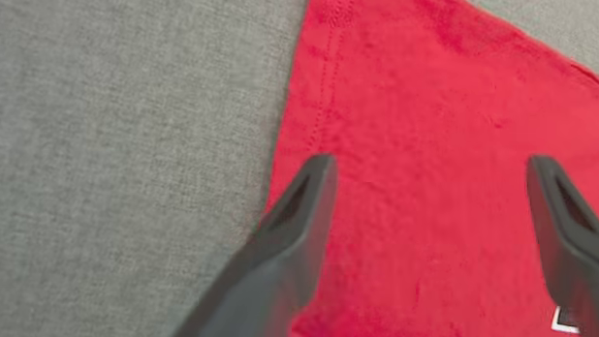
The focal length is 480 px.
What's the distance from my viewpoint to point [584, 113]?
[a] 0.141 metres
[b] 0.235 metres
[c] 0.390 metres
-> b
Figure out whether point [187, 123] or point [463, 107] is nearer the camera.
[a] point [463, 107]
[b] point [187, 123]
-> b
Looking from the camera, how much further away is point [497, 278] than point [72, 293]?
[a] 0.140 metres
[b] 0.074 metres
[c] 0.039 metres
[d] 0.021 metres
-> c
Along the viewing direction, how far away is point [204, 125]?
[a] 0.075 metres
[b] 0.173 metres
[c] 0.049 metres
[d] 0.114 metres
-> b
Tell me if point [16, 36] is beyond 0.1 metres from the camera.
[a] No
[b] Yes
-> b
